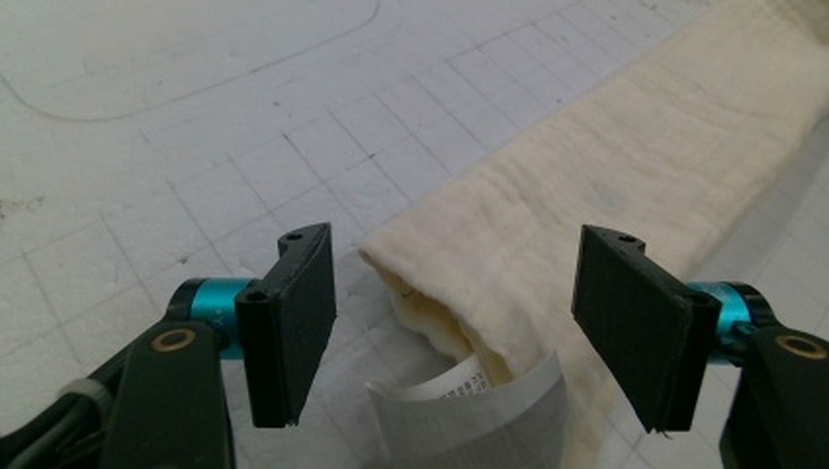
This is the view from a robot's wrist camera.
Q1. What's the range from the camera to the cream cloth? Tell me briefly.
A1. The depth is 15.1 centimeters.

